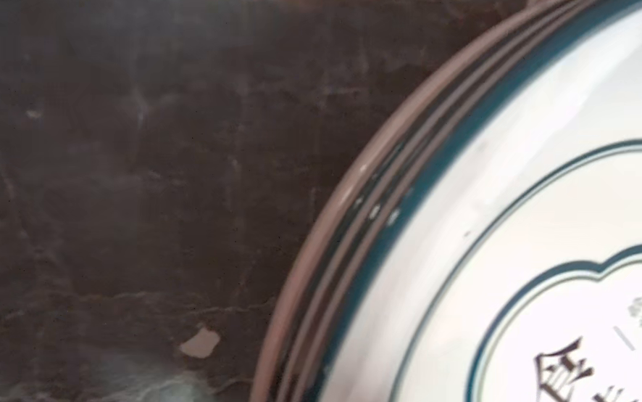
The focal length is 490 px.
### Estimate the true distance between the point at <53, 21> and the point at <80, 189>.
1.1 inches

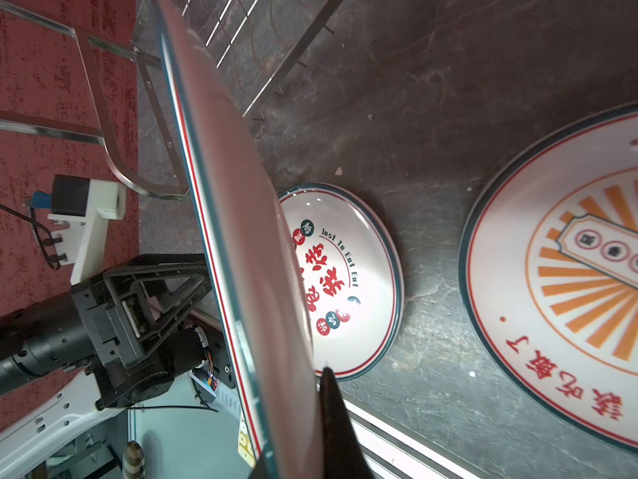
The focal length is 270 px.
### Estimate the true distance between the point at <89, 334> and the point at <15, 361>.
2.4 inches

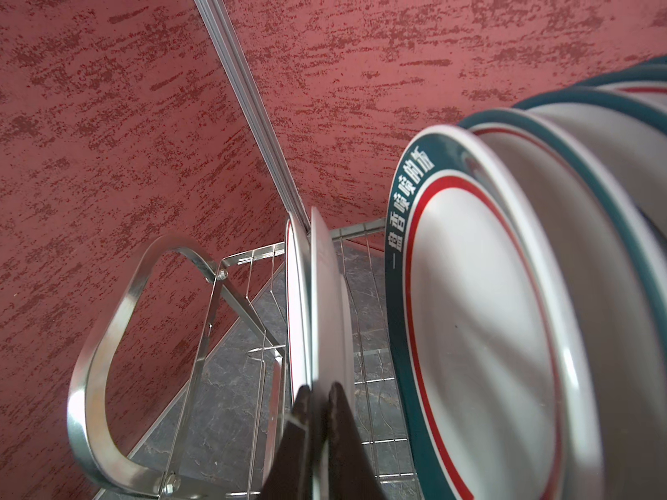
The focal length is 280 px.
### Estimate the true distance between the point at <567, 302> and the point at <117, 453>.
8.5 inches

